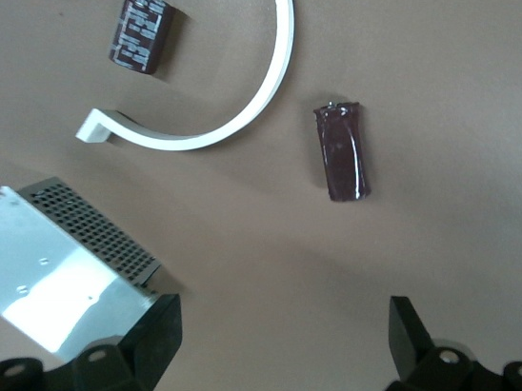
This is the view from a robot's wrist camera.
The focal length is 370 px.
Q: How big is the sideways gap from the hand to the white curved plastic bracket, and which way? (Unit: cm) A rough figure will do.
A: left 13
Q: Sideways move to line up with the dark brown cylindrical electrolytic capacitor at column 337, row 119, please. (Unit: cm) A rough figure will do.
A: right 3
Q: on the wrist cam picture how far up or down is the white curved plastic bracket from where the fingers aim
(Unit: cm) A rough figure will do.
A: up 9
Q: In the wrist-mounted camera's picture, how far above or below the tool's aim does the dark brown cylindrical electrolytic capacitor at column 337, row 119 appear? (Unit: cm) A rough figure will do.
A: up 9
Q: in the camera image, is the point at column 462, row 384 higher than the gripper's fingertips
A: no
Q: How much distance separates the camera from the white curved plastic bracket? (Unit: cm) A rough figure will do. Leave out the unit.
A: 24
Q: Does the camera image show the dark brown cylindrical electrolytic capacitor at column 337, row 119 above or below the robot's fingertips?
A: above
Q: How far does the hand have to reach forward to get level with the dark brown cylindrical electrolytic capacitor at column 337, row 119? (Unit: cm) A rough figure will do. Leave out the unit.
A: 8
